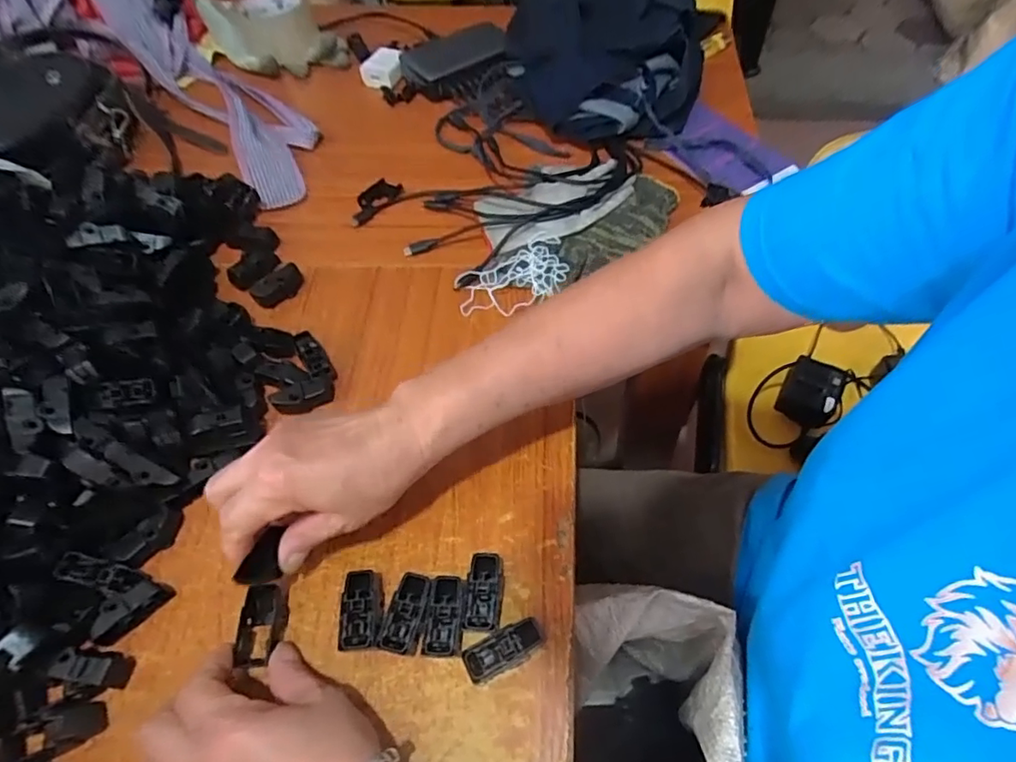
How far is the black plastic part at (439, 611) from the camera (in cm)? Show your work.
Edges: (449, 575), (439, 658)
Actual span ≈ 5.4 cm
Span in pixels = √((449 − 439)² + (658 − 575)²) = 84 px
Focal length ≈ 560 px
Depth = focal length × actual span ÷ span in pixels = 560 × 5.4 ÷ 84 = 36.0 cm
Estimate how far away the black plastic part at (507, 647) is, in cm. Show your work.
Edges: (465, 669), (541, 630)
Actual span ≈ 5.4 cm
Span in pixels = √((541 − 465)² + (669 − 630)²) = 85 px
Depth = focal length × actual span ÷ span in pixels = 560 × 5.4 ÷ 85 = 35.6 cm
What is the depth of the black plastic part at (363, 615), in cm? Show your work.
Edges: (364, 570), (359, 651)
Actual span ≈ 5.2 cm
Span in pixels = √((364 − 359)² + (651 − 570)²) = 81 px
Depth = focal length × actual span ÷ span in pixels = 560 × 5.2 ÷ 81 = 36.0 cm
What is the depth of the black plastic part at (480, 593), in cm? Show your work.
Edges: (487, 553), (480, 633)
Actual span ≈ 5.3 cm
Span in pixels = √((487 − 480)² + (633 − 553)²) = 80 px
Depth = focal length × actual span ÷ span in pixels = 560 × 5.3 ÷ 80 = 37.1 cm
